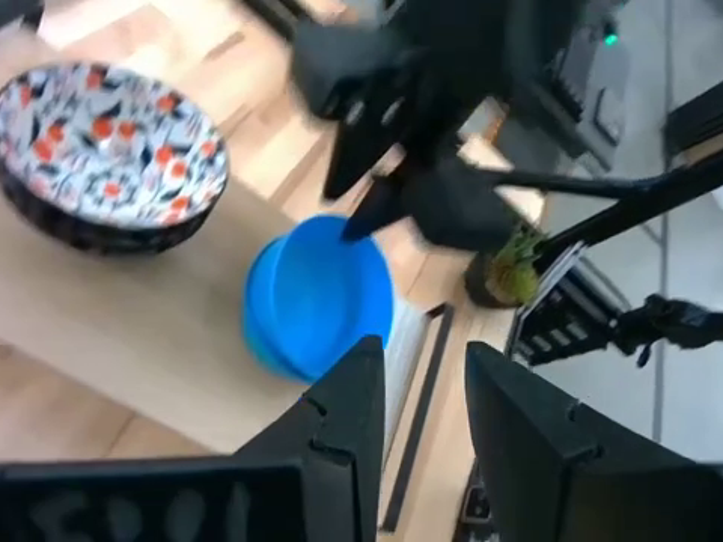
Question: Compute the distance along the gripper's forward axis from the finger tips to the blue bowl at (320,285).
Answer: 26.5 centimeters.

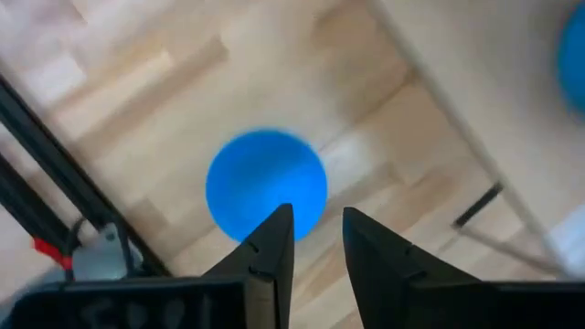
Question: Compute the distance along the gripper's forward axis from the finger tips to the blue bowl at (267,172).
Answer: 21.1 centimeters.

